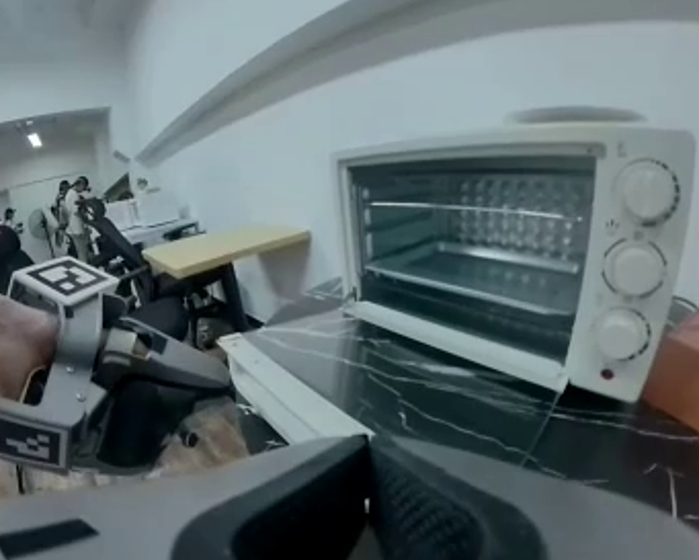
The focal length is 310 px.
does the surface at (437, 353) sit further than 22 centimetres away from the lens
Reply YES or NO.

YES

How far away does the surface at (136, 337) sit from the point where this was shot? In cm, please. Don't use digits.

Twenty-one centimetres

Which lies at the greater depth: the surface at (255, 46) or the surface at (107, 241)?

The surface at (107, 241)

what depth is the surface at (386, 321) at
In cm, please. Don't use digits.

Forty-three centimetres

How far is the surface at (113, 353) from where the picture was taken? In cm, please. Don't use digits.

Nineteen centimetres

